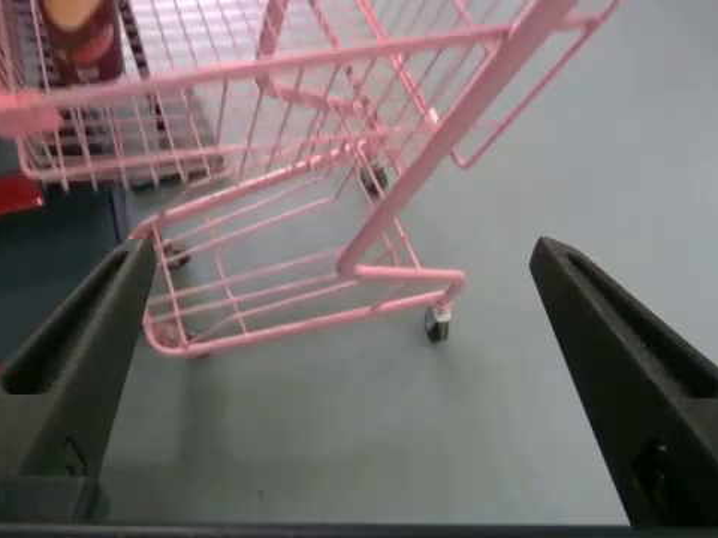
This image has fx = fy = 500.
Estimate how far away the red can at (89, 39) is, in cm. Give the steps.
Real size ≈ 6.0 cm
Edges: (50, 43), (120, 36)
Size in pixels = sqrt((120 - 50)^2 + (43 - 36)^2) = 70 px
Depth = focal length * real size / size in pixels = 500 * 6.0 / 70 = 42.9 cm
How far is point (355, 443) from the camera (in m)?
0.94
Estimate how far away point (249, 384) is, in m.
0.97
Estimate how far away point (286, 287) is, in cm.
101.0
